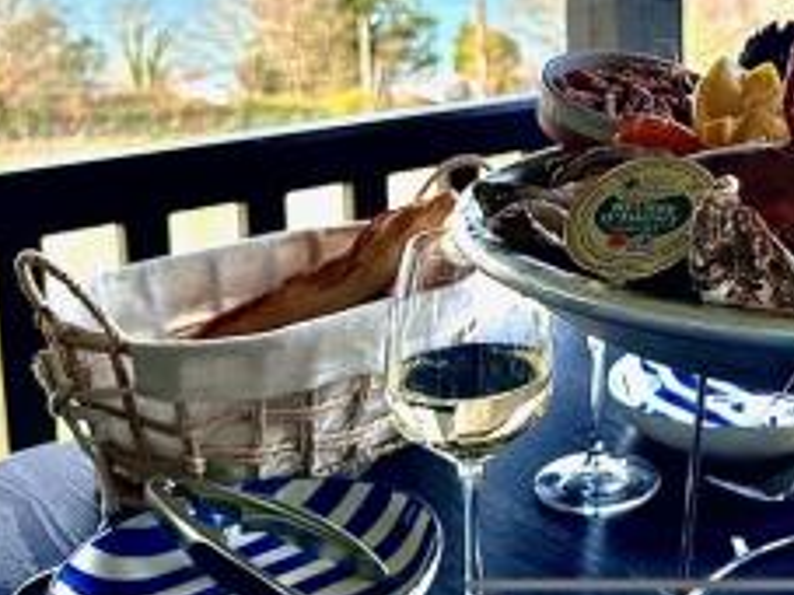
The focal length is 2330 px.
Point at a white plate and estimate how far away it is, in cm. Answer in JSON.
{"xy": [725, 414], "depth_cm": 150.0}
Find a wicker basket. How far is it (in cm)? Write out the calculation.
Position in the image: (208, 379)
Edges: (40, 351), (379, 386)
Size in the image = √((379 − 40)² + (386 − 351)²) = 341 px
Physical size ≈ 19.4 cm
Distance = focal length × physical size ÷ size in the image = 2330 × 19.4 ÷ 341 = 132.6 cm
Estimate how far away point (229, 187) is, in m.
1.996
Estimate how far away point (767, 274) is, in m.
1.027
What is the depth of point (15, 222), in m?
1.855
